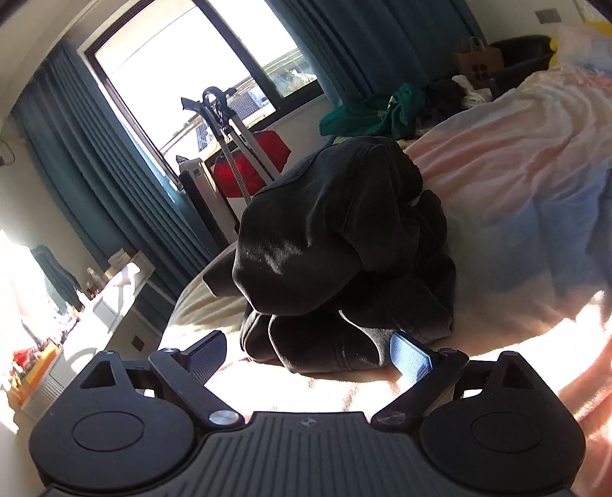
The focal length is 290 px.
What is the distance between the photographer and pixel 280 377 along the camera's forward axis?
0.263m

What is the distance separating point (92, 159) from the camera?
53.28 inches

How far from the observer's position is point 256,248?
23.3 centimetres

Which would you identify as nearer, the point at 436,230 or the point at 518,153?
the point at 436,230

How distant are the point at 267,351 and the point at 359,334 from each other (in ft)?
0.343

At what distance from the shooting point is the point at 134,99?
1471 millimetres

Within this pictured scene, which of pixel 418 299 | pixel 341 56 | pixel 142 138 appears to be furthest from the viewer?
pixel 142 138

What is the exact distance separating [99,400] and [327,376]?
0.209 m

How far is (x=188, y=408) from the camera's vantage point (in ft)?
0.209

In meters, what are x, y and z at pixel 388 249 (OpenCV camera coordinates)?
(0.062, -0.013, 0.218)

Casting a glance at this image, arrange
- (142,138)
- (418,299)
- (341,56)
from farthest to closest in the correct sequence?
(142,138) → (341,56) → (418,299)

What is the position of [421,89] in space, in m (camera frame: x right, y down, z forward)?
(0.530, -0.840, 1.084)

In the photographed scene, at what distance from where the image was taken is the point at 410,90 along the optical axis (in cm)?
107.3

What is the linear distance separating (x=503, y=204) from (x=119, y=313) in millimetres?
1535

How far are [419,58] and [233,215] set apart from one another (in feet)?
4.797

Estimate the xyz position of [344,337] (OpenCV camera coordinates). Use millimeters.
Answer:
(28, 57, 226)

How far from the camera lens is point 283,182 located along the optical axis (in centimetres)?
24.7

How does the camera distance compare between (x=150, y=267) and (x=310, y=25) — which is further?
(x=150, y=267)

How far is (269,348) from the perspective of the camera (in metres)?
0.277

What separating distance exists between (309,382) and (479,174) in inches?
14.81

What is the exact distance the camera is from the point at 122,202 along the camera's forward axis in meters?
1.520

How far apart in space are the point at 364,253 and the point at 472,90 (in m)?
1.392

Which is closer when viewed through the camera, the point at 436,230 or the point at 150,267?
the point at 436,230
